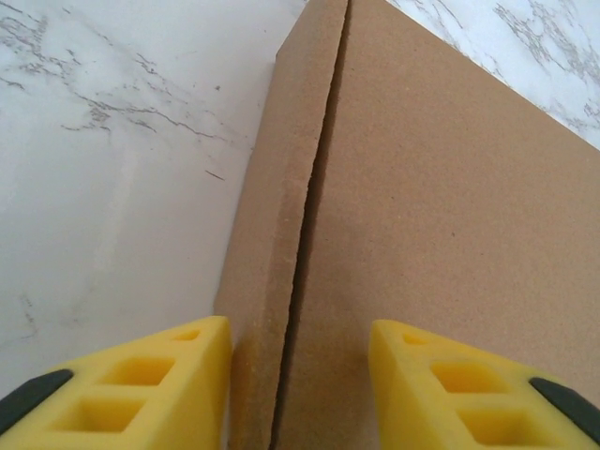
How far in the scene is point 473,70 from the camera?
14.2 cm

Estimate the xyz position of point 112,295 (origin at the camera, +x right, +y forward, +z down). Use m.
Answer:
(-0.059, 0.115, 0.023)

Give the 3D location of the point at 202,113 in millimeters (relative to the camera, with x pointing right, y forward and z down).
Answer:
(-37, 141, -42)

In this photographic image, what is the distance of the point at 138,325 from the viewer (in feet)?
0.382

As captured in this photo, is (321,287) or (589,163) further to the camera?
(589,163)

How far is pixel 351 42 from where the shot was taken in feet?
0.372

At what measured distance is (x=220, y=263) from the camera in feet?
0.436

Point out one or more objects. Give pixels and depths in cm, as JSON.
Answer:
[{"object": "lid", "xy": [450, 206], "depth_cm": 12.3}]

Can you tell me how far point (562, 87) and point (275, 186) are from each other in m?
0.303

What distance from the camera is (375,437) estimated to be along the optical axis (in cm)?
9.6

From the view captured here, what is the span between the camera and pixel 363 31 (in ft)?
0.383

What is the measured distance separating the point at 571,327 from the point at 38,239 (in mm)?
192

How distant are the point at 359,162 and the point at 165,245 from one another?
0.070 m

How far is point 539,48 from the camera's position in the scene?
28.3 cm

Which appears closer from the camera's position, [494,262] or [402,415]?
[402,415]

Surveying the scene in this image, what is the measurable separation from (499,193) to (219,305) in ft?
0.356

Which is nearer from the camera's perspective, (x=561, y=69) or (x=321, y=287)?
(x=321, y=287)

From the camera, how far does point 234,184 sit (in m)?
0.142
